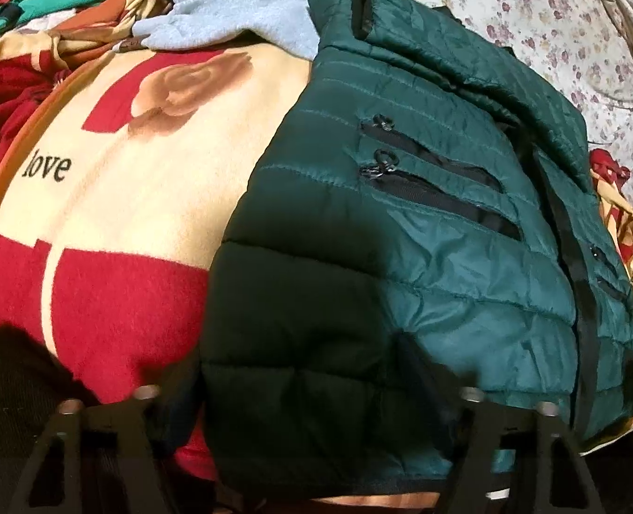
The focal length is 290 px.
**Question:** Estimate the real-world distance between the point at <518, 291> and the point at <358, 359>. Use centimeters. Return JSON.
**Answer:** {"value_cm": 9.6}

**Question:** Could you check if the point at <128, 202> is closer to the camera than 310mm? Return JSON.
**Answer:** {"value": true}

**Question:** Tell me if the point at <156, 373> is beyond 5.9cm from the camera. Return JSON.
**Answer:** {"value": true}

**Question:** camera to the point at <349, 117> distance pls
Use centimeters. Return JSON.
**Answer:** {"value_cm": 16.0}

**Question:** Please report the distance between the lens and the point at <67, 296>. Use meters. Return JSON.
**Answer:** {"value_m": 0.102}

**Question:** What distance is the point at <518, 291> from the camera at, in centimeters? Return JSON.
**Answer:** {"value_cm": 12.4}

